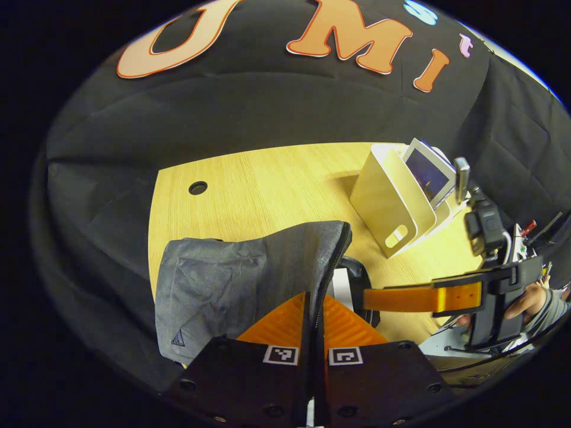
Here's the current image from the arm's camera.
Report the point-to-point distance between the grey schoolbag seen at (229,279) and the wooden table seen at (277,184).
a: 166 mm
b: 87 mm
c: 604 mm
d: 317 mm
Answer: d
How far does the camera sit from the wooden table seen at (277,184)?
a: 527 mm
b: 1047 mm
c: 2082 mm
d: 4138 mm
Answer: a
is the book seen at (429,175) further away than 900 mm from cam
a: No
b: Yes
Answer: a
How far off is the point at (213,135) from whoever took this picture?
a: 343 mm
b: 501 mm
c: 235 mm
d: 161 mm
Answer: b
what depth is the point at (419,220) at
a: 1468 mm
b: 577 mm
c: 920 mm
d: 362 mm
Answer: d
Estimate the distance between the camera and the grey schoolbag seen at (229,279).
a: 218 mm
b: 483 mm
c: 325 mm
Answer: c
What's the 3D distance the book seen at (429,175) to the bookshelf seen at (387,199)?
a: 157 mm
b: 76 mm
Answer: a
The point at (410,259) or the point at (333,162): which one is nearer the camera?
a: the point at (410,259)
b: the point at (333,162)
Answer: a
